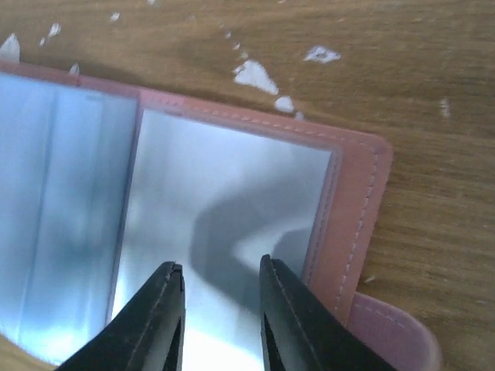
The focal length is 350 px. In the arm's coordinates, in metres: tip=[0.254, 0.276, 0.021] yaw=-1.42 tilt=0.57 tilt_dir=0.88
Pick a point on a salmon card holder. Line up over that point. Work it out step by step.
Salmon card holder: pixel (95, 181)
Spot straight below the gripper: (235, 268)
Gap right in the picture ≈ -0.043 m
Gap up in the picture ≈ 0.026 m
Picture right, in the arm's axes = (cos(yaw), sin(yaw)) = (cos(-1.42), sin(-1.42)) = (0.150, -0.989)
Picture up, in the arm's axes = (-sin(yaw), cos(yaw)) = (0.989, 0.150)
Move = gap right * picture right + gap up * picture up = -0.043 * (0.150, -0.989) + 0.026 * (0.989, 0.150) = (0.019, 0.046) m
Target = tip + move = (0.254, 0.276) + (0.019, 0.046) = (0.273, 0.322) m
Distance to move = sqrt(0.019^2 + 0.046^2) = 0.050 m
Lined up to begin with (within 0.02 m)? 0.050 >= 0.02, so no
